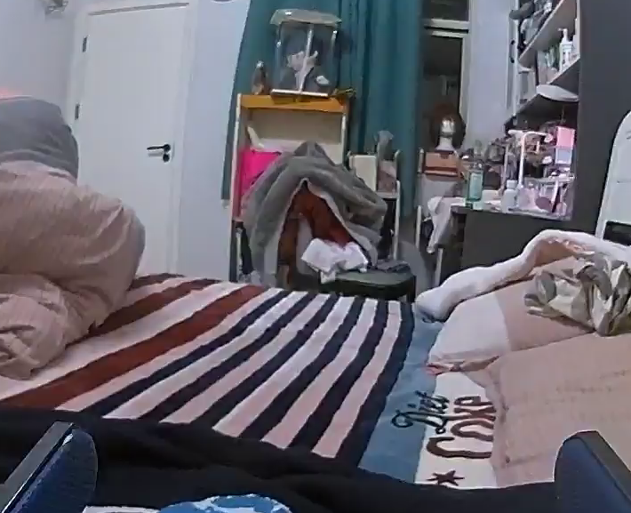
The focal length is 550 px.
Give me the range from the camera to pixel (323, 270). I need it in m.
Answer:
2.211
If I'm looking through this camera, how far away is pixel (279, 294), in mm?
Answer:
1521
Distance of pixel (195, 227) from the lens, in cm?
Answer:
344.0
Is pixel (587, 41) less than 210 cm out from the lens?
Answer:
Yes.
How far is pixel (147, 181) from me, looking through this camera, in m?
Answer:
3.482
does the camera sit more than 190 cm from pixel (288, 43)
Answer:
Yes.
